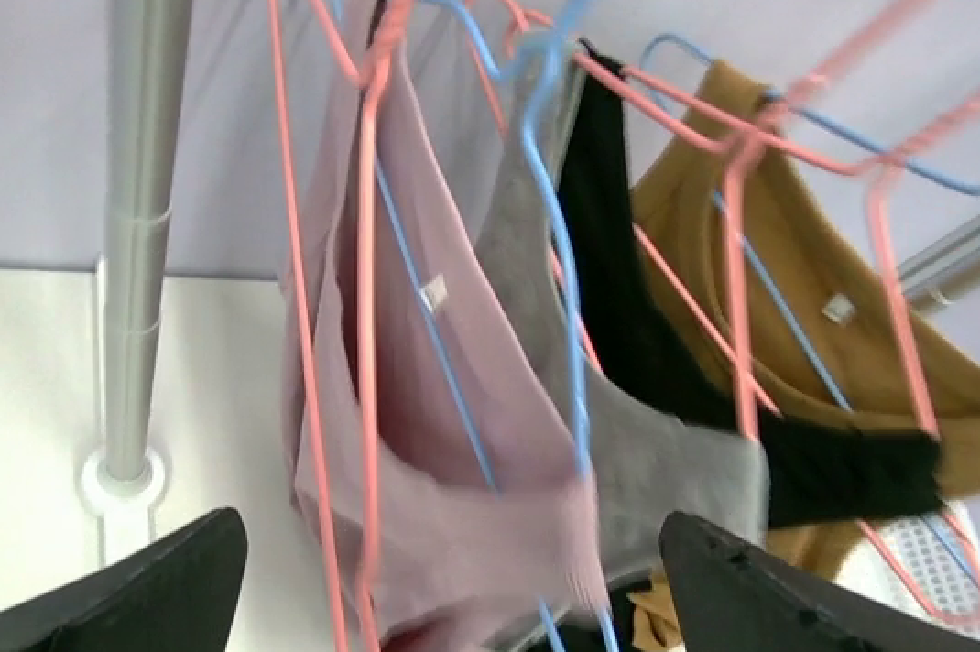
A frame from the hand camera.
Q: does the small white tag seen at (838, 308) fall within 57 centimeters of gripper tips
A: Yes
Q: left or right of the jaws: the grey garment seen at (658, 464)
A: Right
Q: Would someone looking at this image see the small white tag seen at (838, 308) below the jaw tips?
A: No
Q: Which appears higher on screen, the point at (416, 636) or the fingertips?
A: The fingertips
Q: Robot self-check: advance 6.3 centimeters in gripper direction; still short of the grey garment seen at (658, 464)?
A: Yes
